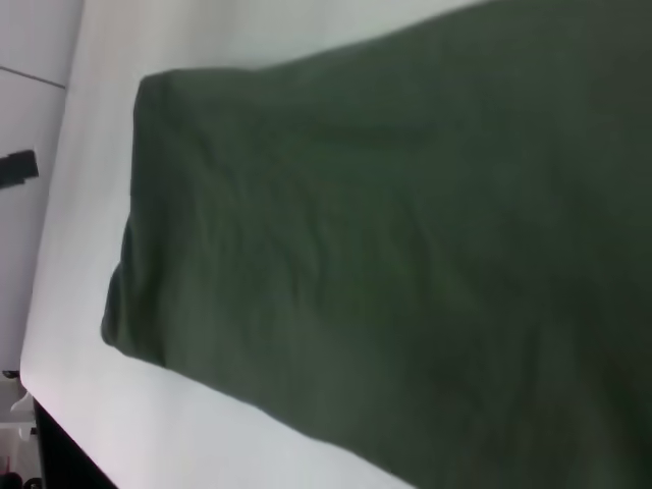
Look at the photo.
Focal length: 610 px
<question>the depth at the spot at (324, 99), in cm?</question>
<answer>38.4cm</answer>
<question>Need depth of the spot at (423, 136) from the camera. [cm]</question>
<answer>31.8cm</answer>
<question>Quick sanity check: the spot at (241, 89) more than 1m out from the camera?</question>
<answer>Nope</answer>
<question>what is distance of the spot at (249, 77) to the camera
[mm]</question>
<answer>447mm</answer>
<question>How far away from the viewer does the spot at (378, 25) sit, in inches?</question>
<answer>15.1in</answer>
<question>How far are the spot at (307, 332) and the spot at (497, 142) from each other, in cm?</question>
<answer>16.3cm</answer>
